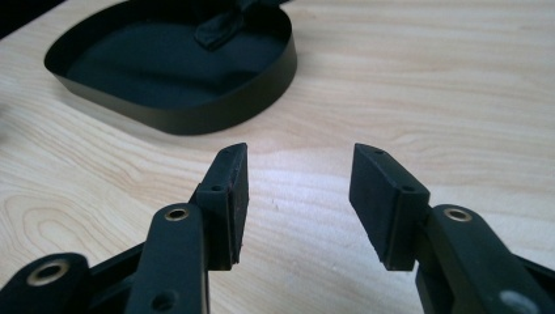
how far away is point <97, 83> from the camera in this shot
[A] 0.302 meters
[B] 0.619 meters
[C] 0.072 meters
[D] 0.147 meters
A
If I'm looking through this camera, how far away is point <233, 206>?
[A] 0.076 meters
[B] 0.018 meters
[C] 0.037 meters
A
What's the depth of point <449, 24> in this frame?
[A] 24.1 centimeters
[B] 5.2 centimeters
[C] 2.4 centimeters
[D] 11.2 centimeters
A
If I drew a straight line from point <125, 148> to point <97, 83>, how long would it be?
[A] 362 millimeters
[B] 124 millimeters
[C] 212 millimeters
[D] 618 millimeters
B
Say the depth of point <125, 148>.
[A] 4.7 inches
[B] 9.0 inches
B
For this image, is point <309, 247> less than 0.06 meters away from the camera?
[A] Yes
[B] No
B
